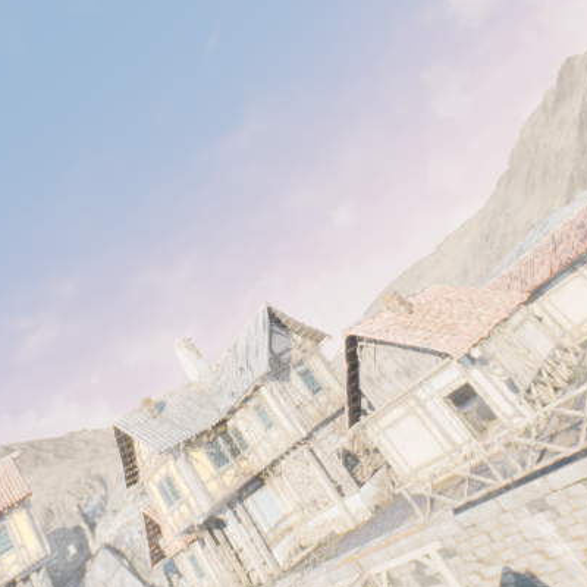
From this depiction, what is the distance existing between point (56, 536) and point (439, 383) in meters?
58.5

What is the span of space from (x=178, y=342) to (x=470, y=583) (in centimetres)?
1827

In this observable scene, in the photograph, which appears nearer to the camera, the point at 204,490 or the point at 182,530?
the point at 204,490

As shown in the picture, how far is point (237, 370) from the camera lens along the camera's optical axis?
78.3 ft

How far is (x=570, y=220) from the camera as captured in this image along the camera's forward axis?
23.6 m

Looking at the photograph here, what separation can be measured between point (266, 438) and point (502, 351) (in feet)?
36.9

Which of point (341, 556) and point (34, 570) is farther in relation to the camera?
point (34, 570)

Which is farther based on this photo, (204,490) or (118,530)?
(118,530)

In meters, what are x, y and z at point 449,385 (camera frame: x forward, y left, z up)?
(16.42, -5.17, -2.99)

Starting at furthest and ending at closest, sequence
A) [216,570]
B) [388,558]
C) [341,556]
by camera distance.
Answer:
[216,570], [341,556], [388,558]

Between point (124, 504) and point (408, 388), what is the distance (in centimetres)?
5541

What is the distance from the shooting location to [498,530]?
499 inches

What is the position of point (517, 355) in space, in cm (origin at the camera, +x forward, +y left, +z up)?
(1684, -760, -205)

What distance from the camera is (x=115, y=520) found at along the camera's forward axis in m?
59.4

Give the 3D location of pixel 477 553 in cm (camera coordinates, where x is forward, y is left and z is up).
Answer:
(1322, -474, -672)

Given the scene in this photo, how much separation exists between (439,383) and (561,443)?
14.7 ft

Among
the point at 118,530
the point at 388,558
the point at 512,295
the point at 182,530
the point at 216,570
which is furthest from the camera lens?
the point at 118,530

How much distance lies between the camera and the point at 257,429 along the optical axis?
2267 centimetres

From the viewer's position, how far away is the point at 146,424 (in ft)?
76.2

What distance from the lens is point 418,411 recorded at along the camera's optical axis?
17.5 meters

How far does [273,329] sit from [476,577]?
13162mm

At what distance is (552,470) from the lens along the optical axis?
1150 cm

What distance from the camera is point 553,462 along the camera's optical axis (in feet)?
38.8
